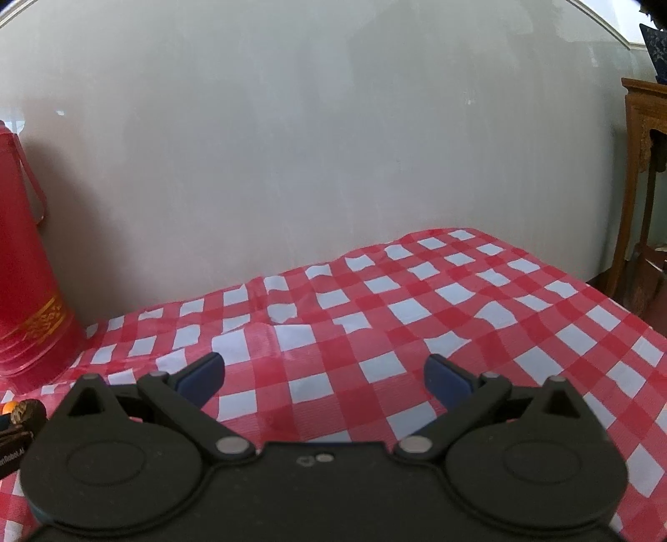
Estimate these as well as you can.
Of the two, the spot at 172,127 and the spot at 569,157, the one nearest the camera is the spot at 172,127.
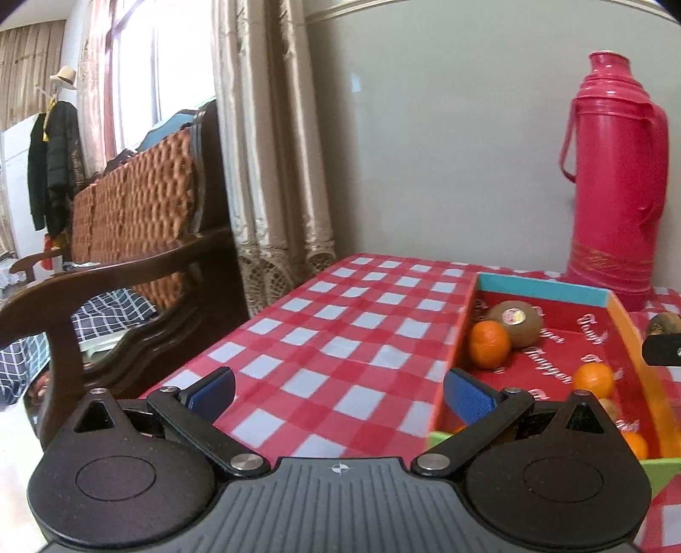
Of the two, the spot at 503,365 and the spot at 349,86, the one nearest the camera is the spot at 503,365.
